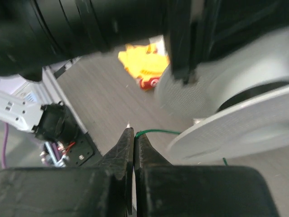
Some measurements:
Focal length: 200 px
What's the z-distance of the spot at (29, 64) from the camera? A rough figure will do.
approximately 11cm
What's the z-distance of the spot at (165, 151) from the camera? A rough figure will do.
approximately 46cm
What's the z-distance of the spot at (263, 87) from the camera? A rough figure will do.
approximately 16cm
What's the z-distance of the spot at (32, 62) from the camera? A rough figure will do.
approximately 11cm
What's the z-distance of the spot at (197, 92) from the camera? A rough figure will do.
approximately 19cm
